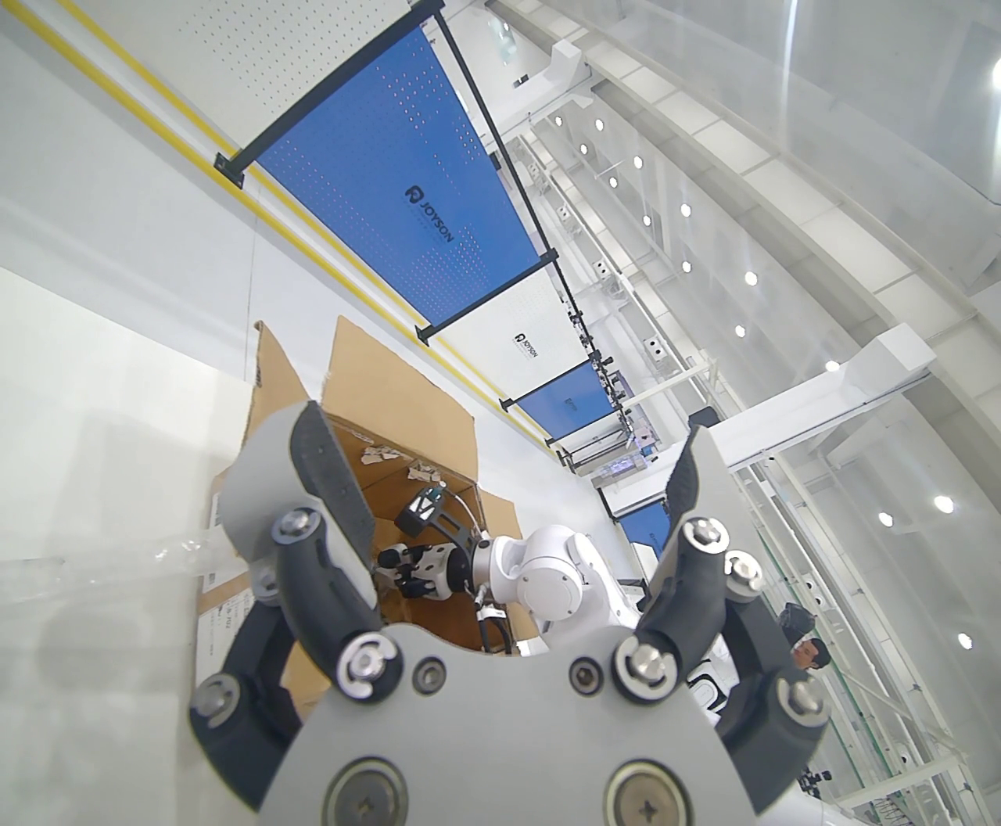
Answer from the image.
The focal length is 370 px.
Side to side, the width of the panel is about 0.90 m.
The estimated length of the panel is 1.37 m.
